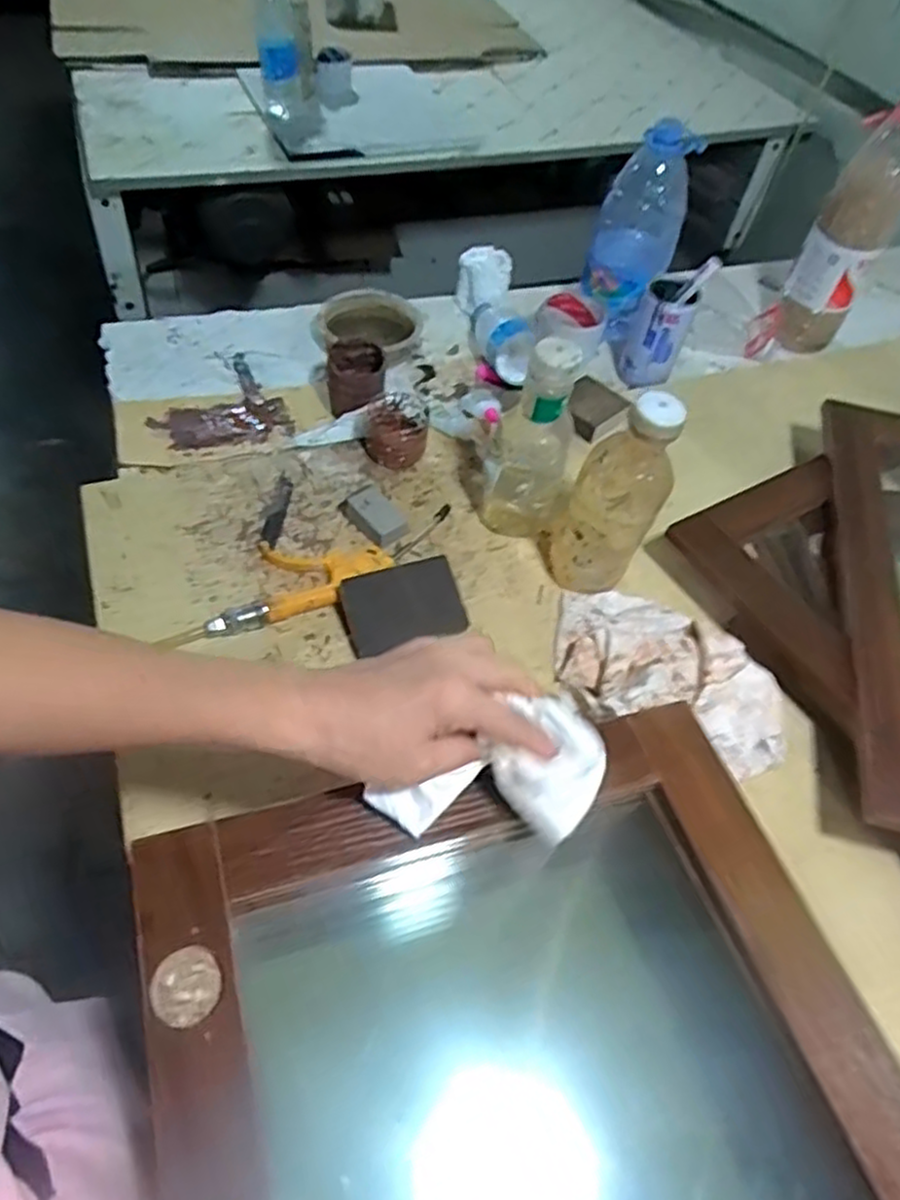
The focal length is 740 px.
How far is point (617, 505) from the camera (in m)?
0.602
